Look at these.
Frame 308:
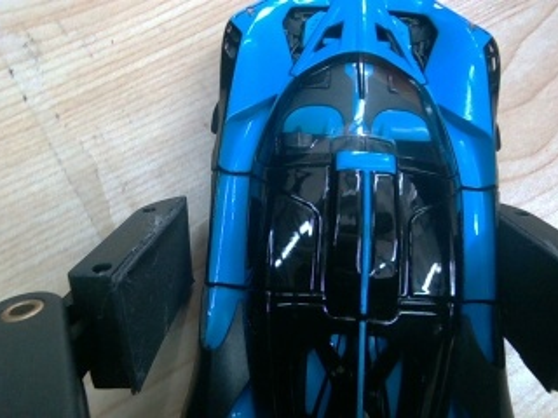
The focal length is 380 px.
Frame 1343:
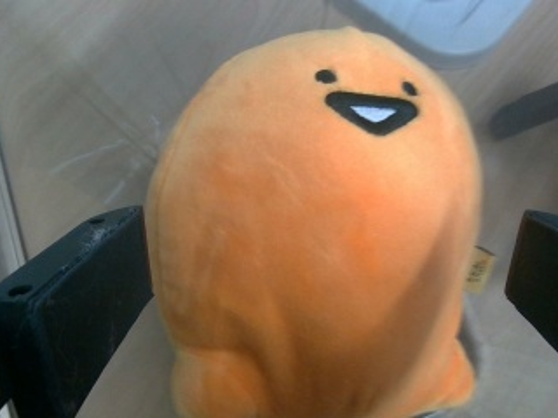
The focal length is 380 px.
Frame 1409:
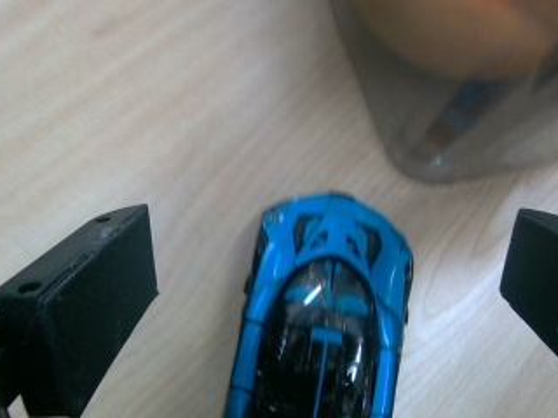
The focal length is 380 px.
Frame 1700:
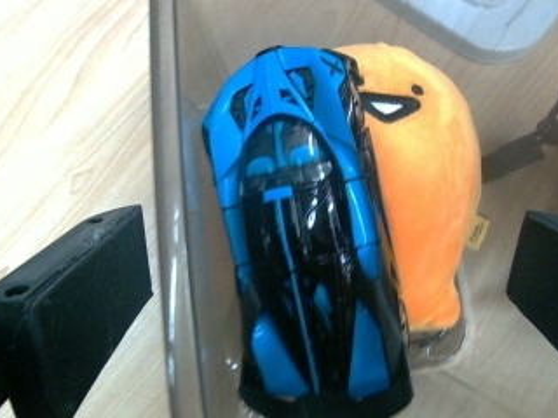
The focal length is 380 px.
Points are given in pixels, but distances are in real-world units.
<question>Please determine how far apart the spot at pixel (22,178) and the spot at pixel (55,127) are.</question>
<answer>4.3 cm</answer>
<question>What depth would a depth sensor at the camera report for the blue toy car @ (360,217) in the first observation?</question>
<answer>6.9 cm</answer>
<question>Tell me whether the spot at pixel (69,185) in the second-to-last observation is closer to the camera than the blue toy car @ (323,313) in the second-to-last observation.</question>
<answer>no</answer>
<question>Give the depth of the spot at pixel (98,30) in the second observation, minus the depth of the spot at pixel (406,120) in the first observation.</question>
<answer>15.8 cm</answer>
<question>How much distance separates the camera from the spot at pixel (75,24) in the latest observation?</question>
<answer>30.2 cm</answer>
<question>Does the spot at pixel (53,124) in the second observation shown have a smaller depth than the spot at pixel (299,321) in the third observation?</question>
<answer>no</answer>
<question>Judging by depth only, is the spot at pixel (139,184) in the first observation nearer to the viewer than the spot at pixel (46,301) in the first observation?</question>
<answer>no</answer>
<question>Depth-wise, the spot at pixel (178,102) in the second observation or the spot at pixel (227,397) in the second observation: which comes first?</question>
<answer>the spot at pixel (227,397) in the second observation</answer>
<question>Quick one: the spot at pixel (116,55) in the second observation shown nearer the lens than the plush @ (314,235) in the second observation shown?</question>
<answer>no</answer>
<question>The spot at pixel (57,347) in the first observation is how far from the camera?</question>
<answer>5.2 cm</answer>
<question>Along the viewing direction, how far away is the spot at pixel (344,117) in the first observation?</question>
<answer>7.6 cm</answer>
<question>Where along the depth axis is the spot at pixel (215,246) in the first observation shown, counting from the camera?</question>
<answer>7.6 cm</answer>
